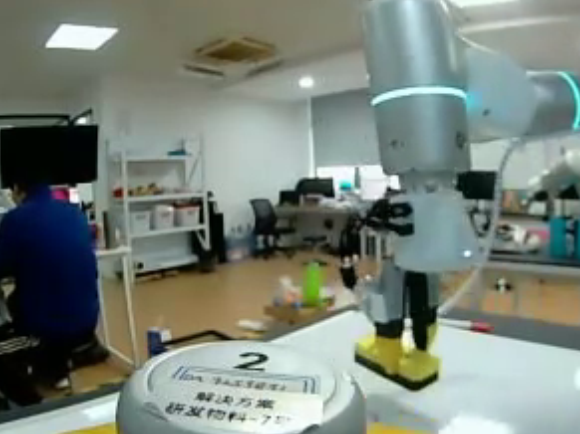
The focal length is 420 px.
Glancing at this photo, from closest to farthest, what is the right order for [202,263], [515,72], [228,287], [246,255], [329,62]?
[515,72]
[228,287]
[329,62]
[202,263]
[246,255]

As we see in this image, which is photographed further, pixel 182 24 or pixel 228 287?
pixel 228 287

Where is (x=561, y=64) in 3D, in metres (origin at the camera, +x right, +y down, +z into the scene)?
(3.295, -1.875, 4.090)

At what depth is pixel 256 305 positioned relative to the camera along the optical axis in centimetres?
362.1

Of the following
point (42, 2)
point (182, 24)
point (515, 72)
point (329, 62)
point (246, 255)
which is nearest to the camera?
point (515, 72)

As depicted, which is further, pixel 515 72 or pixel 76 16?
pixel 76 16

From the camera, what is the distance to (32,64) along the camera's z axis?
387.8 cm

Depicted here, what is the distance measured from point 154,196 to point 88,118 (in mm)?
1435

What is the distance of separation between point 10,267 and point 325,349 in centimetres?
137.3

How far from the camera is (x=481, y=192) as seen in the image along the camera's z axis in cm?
461.0

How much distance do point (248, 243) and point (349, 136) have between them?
2134mm

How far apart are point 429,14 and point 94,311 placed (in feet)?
5.610

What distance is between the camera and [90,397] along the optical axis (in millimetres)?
477

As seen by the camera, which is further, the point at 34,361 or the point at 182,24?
the point at 182,24

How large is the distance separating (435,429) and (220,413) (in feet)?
1.418

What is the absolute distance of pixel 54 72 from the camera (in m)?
4.298

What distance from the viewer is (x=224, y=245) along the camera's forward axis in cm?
562.4

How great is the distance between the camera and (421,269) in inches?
15.28

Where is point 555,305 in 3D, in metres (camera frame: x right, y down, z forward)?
(2.318, 0.713, 3.082)

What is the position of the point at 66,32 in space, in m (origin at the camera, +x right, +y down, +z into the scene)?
(-1.992, -1.744, 3.219)

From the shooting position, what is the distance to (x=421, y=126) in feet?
1.223

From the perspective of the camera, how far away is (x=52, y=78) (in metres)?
4.482

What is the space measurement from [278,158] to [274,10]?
3.040 metres
